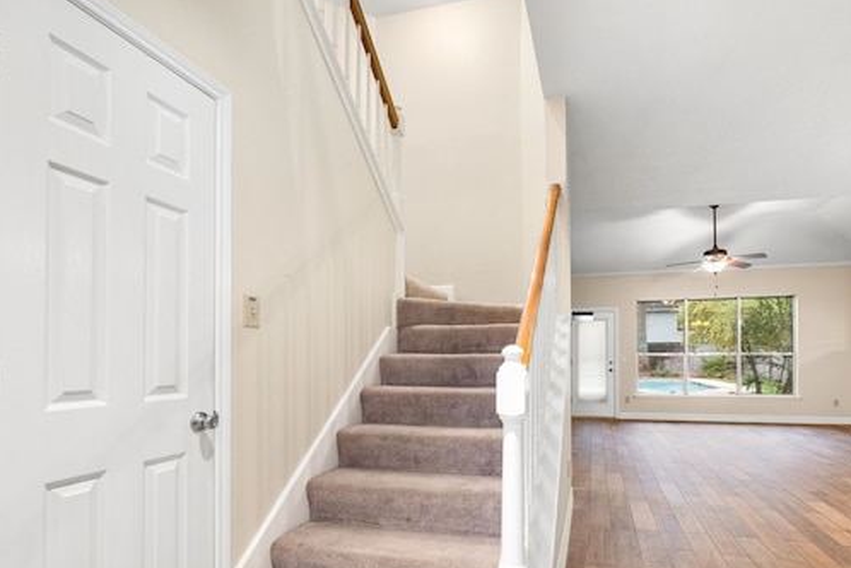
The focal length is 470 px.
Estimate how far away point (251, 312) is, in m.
1.774
